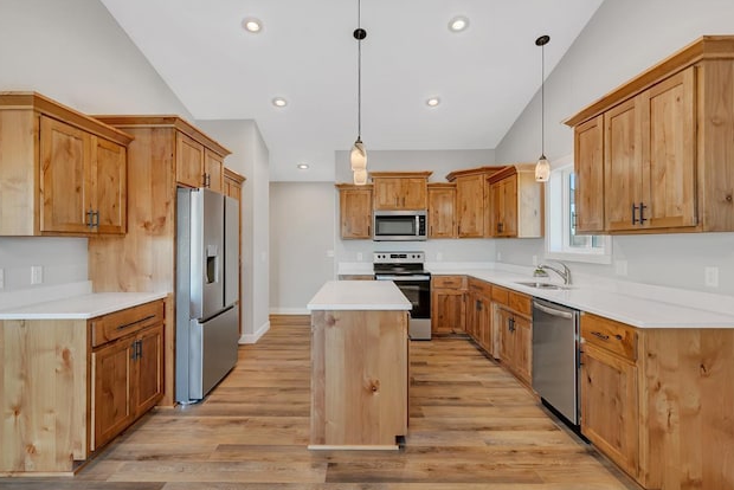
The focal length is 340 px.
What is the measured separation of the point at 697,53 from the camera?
5.75 feet

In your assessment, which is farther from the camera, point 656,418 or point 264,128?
point 264,128

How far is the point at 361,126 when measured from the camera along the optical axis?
4.80m

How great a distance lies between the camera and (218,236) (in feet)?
10.2

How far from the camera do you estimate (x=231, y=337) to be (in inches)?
136

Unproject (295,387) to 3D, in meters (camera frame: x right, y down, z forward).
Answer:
(-0.66, 1.31, 3.16)

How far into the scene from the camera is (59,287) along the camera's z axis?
244 cm

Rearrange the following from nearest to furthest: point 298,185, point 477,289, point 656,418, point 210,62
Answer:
point 656,418 → point 210,62 → point 477,289 → point 298,185

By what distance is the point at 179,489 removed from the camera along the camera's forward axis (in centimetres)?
185

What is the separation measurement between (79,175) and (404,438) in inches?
110

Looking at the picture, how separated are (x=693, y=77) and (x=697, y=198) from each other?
0.63 m

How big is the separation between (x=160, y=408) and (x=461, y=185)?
14.3ft

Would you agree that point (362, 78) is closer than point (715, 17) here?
No

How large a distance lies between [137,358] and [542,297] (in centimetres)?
307

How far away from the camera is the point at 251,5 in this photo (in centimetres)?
298

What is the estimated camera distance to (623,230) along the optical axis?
230cm

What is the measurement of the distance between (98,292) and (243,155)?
7.98 feet

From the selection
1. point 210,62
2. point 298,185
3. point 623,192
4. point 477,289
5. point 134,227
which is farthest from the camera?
point 298,185

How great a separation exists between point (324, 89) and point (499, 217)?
2.74 m

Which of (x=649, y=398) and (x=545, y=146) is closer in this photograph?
(x=649, y=398)

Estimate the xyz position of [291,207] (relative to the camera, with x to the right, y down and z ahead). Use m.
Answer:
(-1.40, -0.70, 6.31)

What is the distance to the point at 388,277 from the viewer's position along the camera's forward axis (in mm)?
4701

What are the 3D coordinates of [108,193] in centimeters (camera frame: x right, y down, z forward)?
(-194, -39, 253)
